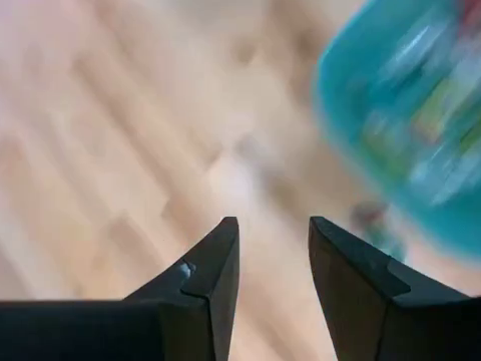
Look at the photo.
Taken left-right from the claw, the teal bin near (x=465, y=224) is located 5.1 inches to the right.
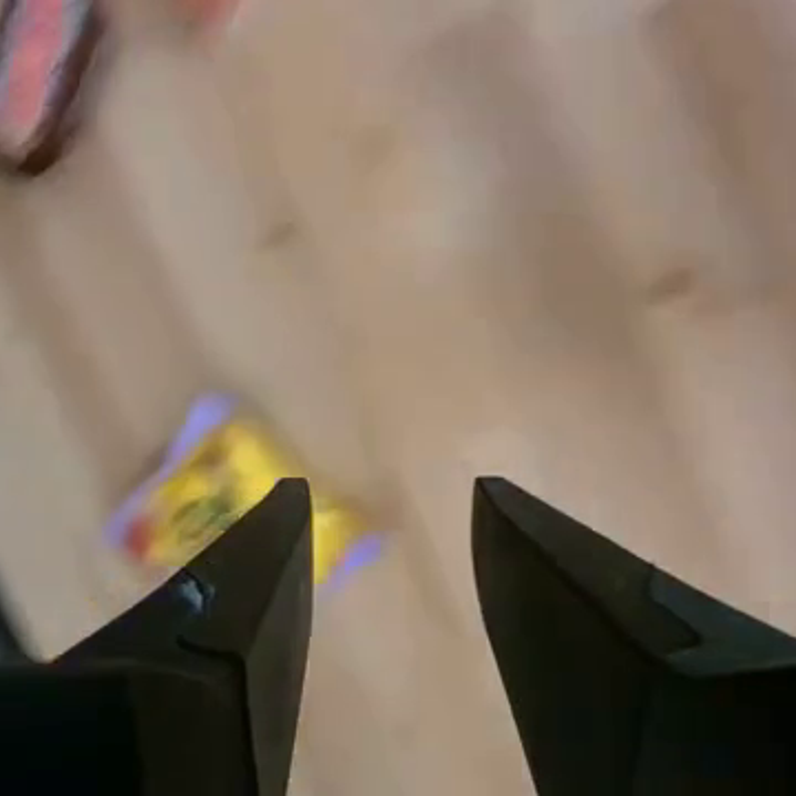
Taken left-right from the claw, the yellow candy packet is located 1.9 inches to the left.
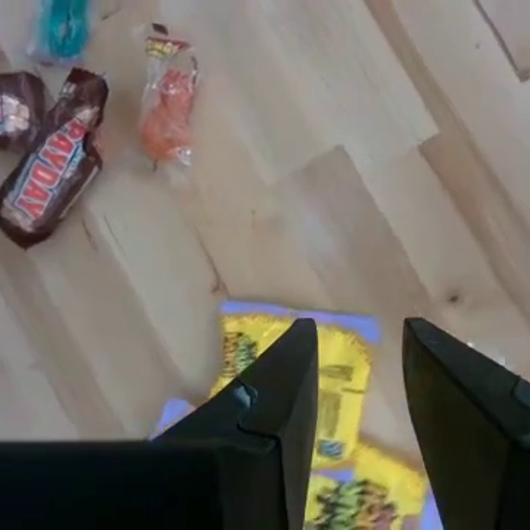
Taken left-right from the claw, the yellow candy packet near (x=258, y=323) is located 1.7 inches to the left.
